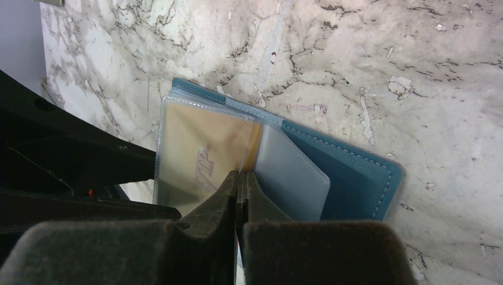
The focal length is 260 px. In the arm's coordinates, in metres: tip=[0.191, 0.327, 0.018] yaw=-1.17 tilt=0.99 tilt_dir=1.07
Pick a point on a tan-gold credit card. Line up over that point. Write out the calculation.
Tan-gold credit card: at (210, 139)
Going straight down, the gripper lands at: (250, 173)
Offset right in the picture ≈ -0.013 m
Offset up in the picture ≈ 0.022 m
Picture right, in the arm's axes = (cos(yaw), sin(yaw)) = (cos(-1.17), sin(-1.17)) = (0.390, -0.921)
Picture up, in the arm's axes = (-sin(yaw), cos(yaw)) = (0.921, 0.390)
Move = offset right * picture right + offset up * picture up = -0.013 * (0.390, -0.921) + 0.022 * (0.921, 0.390) = (0.015, 0.021) m
New position = tip + move = (0.191, 0.327) + (0.015, 0.021) = (0.206, 0.348) m
Length of the move = sqrt(0.015^2 + 0.021^2) = 0.026 m
Lined up already (within 0.02 m)? 0.026 >= 0.02, so no
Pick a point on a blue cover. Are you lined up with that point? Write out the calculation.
Blue cover: at (365, 175)
Going straight down, the gripper lands at: (250, 173)
Offset right in the picture ≈ 0.067 m
Offset up in the picture ≈ 0.012 m
Picture right, in the arm's axes = (cos(yaw), sin(yaw)) = (cos(-1.17), sin(-1.17)) = (0.390, -0.921)
Picture up, in the arm's axes = (-sin(yaw), cos(yaw)) = (0.921, 0.390)
Move = offset right * picture right + offset up * picture up = 0.067 * (0.390, -0.921) + 0.012 * (0.921, 0.390) = (0.037, -0.057) m
New position = tip + move = (0.191, 0.327) + (0.037, -0.057) = (0.228, 0.270) m
Length of the move = sqrt(0.037^2 + (-0.057)^2) = 0.068 m
Lined up (within 0.02 m)? 0.068 >= 0.02, so no
